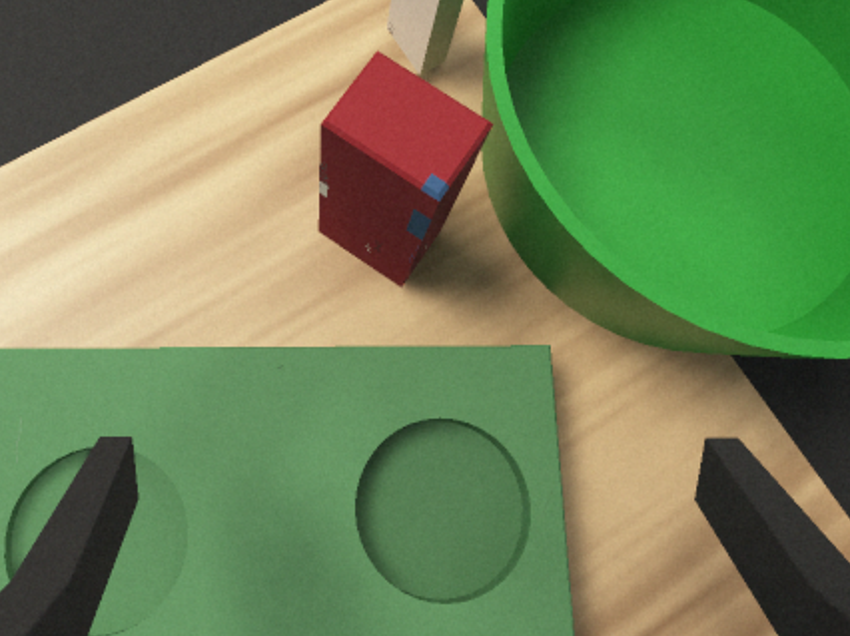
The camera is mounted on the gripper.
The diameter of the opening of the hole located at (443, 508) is 3 centimeters.
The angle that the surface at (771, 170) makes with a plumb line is 90 deg.
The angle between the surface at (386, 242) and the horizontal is 90 deg.
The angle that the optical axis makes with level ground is 77 deg.
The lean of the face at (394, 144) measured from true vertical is 90 deg.
